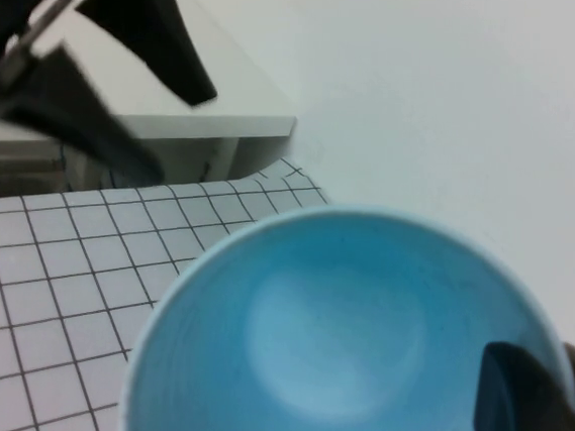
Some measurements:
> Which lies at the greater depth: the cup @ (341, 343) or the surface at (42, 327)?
The surface at (42, 327) is further.
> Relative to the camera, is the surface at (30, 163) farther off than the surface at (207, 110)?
Yes
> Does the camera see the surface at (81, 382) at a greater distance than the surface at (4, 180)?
No
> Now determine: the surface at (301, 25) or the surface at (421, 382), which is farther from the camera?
The surface at (301, 25) is farther.
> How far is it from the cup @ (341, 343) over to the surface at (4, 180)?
It's about 1.203 meters.
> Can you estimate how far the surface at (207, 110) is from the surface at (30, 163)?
~0.671 meters
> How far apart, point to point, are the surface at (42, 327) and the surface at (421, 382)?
Best guess: 0.411 meters.
